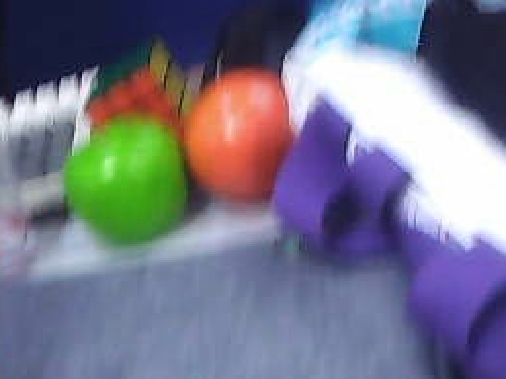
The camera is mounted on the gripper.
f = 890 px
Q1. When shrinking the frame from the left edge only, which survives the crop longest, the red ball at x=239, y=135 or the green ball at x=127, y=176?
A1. the red ball

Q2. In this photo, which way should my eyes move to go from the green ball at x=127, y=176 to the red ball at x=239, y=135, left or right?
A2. right

